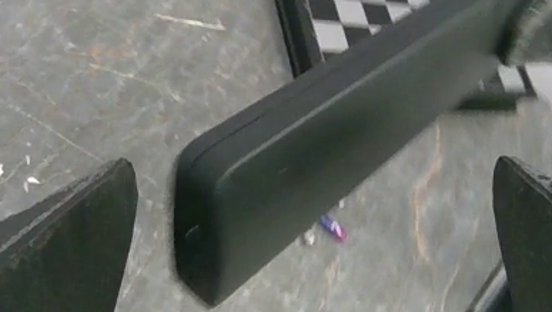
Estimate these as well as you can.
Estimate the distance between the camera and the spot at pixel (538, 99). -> approx. 0.798 m
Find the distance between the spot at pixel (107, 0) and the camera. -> approx. 0.579 m
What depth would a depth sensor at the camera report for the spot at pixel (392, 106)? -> approx. 0.125 m
